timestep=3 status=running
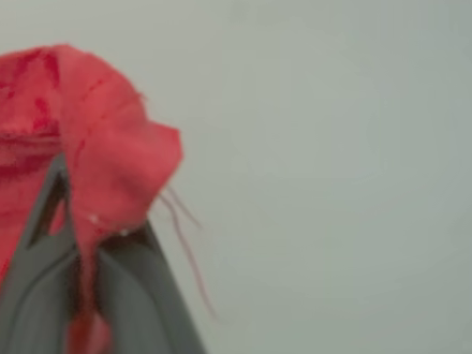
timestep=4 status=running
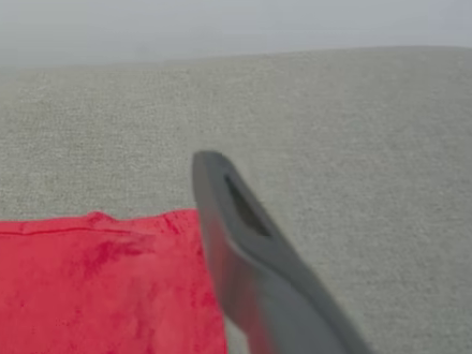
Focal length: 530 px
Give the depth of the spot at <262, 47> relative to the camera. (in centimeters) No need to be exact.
67 centimeters
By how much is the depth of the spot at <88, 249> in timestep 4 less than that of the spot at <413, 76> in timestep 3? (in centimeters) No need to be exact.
23 centimeters
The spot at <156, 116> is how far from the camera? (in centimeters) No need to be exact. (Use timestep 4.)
39 centimeters
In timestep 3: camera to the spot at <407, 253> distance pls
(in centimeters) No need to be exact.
56 centimeters
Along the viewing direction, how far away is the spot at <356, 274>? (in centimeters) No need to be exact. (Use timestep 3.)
57 centimeters
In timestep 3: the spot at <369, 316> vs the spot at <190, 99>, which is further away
the spot at <369, 316>
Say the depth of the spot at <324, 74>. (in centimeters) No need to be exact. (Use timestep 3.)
49 centimeters
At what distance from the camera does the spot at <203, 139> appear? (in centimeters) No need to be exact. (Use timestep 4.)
37 centimeters
